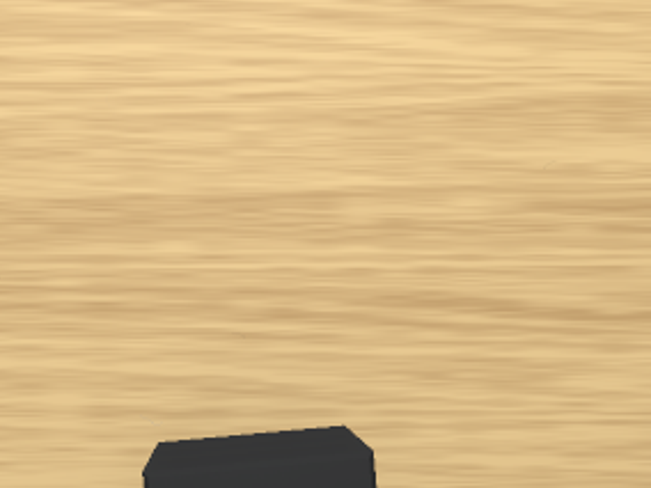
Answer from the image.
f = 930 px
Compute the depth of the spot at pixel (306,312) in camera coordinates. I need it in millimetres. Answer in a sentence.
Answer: Relative to the camera, the spot at pixel (306,312) sits at a depth of 238mm.
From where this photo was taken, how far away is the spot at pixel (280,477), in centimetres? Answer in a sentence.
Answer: The z-distance from the camera to the spot at pixel (280,477) is 18.6cm.
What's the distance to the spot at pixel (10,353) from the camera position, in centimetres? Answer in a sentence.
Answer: Seen from the camera, the spot at pixel (10,353) lies at a depth of 22.9cm.
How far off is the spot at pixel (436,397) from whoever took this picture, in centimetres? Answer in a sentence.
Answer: The spot at pixel (436,397) appears at a camera distance of 24.0cm.
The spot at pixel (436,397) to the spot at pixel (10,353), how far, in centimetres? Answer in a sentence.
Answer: distance from the spot at pixel (436,397) to the spot at pixel (10,353) is roughly 11.0cm
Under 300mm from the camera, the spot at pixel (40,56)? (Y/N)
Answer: Y.
